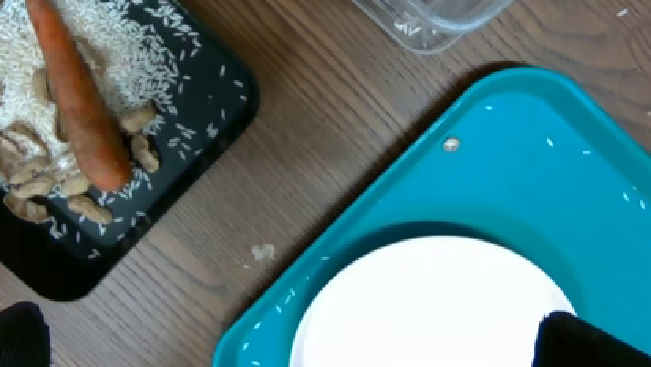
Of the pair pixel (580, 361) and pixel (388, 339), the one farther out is pixel (388, 339).
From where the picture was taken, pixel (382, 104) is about 31.7 cm away.
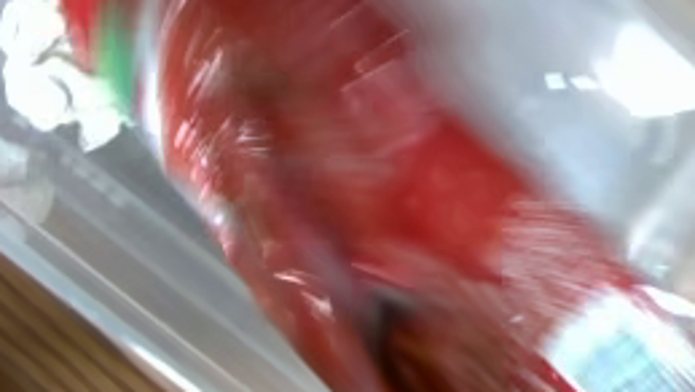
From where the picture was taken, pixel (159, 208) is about 31.0 cm away.
